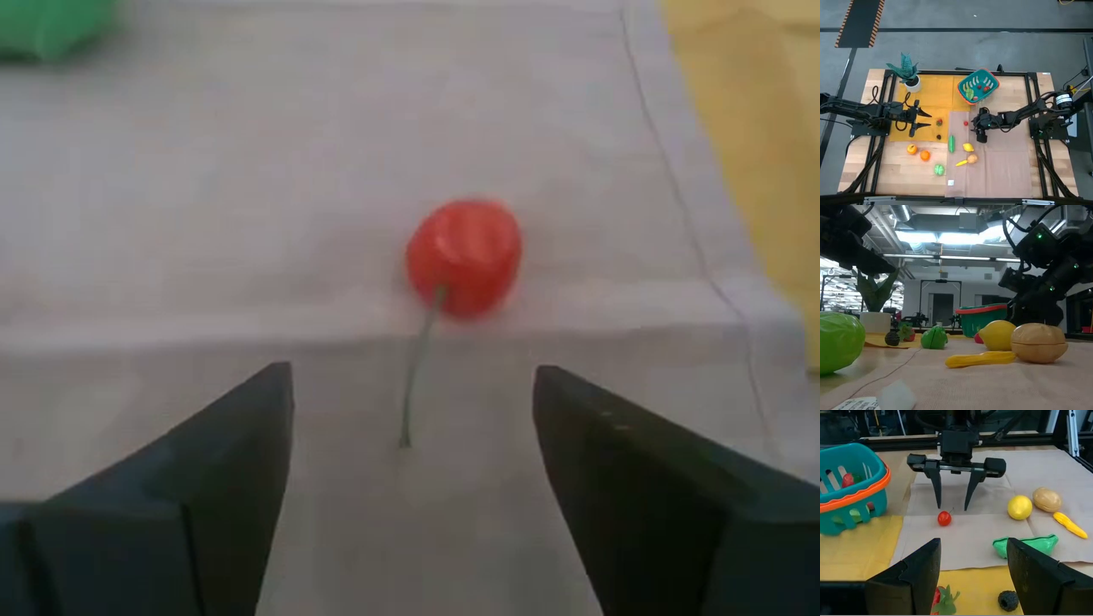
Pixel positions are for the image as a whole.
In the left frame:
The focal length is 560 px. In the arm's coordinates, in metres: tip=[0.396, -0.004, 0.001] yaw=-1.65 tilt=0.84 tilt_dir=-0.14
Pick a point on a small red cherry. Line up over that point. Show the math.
Small red cherry: pixel (462, 257)
Where the gripper would land: (410, 417)
Offset right in the image: about 0.010 m
Offset up in the image: about 0.029 m
Image right, in the arm's axes = (cos(yaw), sin(yaw)) = (cos(-1.65), sin(-1.65)) = (-0.079, -0.997)
Image up, in the arm's axes = (-sin(yaw), cos(yaw)) = (0.997, -0.079)
Move = offset right * image right + offset up * image up = 0.010 * (-0.079, -0.997) + 0.029 * (0.997, -0.079) = (0.028, -0.012) m
Goal = tip + move = (0.396, -0.004) + (0.028, -0.012) = (0.424, -0.016) m
Length of the move = sqrt(0.028^2 + (-0.012)^2) = 0.030 m
Lined up before moving (within 0.02 m)? 0.030 >= 0.02, so no
